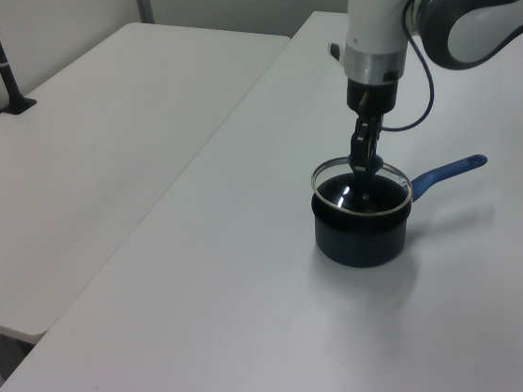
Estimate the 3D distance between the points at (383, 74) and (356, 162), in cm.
14.6
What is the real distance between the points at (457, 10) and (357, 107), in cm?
21.8
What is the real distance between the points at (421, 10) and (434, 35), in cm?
5.6
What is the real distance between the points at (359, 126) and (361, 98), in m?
0.04
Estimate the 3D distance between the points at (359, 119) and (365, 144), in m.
0.04
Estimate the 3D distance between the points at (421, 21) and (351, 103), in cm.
17.1
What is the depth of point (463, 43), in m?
0.68
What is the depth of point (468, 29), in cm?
66.7
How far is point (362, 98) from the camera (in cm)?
82.6
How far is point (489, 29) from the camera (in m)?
0.67
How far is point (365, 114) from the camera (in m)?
0.84
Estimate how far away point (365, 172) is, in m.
0.90
